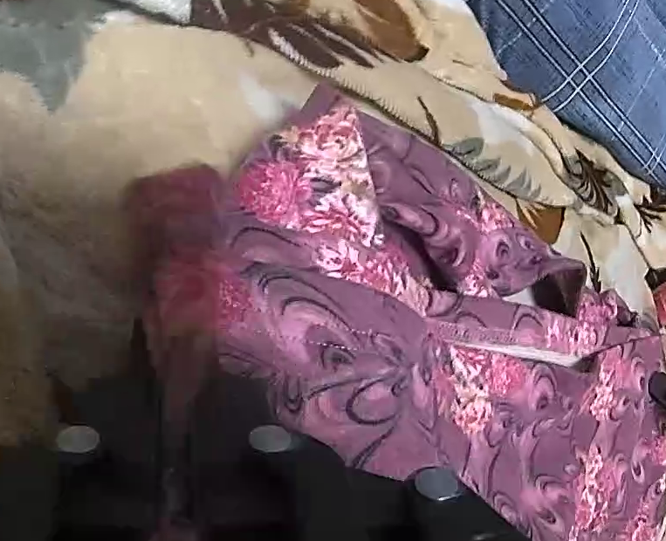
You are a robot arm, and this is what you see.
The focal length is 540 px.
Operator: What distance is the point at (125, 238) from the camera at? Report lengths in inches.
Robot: about 4.6 inches
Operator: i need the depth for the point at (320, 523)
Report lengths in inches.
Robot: about 2.8 inches
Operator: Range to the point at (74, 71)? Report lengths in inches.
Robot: about 4.5 inches
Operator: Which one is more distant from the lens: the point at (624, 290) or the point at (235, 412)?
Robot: the point at (624, 290)
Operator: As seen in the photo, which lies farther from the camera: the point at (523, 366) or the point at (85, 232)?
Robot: the point at (523, 366)
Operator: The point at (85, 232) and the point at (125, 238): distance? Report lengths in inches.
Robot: about 0.4 inches
